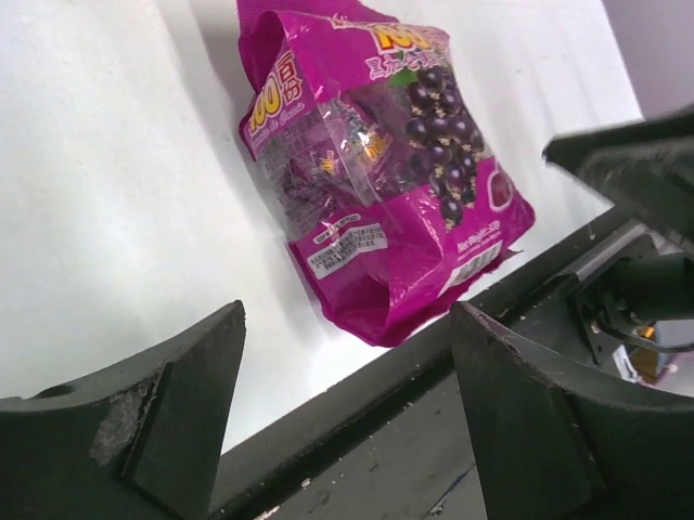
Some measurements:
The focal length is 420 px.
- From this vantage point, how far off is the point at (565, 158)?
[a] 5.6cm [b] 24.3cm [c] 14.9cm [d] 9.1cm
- [b] 24.3cm
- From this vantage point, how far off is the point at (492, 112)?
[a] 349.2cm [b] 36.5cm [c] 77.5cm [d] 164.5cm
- [b] 36.5cm
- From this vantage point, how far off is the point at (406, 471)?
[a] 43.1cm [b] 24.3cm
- [b] 24.3cm
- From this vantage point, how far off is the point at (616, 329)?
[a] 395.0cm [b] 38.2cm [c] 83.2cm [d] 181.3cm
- [b] 38.2cm
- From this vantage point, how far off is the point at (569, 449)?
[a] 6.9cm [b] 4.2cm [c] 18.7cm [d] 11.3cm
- [a] 6.9cm
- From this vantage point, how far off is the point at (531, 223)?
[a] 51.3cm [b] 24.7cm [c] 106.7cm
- [b] 24.7cm
